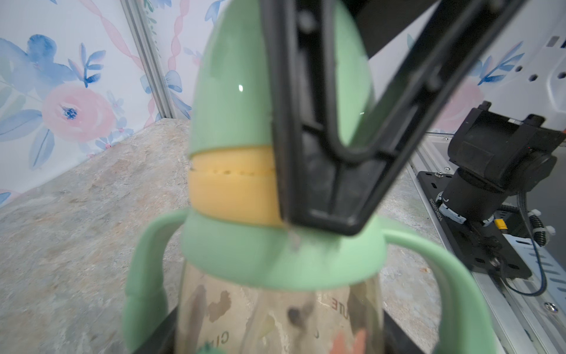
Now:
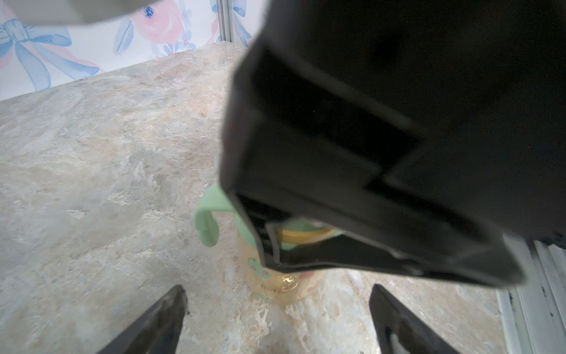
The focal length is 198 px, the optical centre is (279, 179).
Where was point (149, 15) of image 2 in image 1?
[71, 117]
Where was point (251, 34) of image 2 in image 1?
[191, 106]
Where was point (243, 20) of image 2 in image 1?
[181, 95]
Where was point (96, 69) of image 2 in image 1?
[7, 194]
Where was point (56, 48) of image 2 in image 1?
out of view
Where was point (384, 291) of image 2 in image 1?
moved
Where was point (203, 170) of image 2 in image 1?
hidden
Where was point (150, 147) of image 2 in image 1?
[95, 302]
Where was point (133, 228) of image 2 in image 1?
out of view
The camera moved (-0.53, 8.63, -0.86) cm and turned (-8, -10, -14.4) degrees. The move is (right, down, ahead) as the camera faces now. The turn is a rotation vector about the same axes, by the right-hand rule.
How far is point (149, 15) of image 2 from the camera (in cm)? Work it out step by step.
Match in image 1: (71, 117)
Lens distortion: small, but non-square pixels can throw off triangulation
Depth ≈ 50.0 cm
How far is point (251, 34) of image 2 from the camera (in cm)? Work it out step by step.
Match in image 1: (191, 106)
Lens distortion: small, but non-square pixels can throw off triangulation
Depth ≈ 67.7 cm
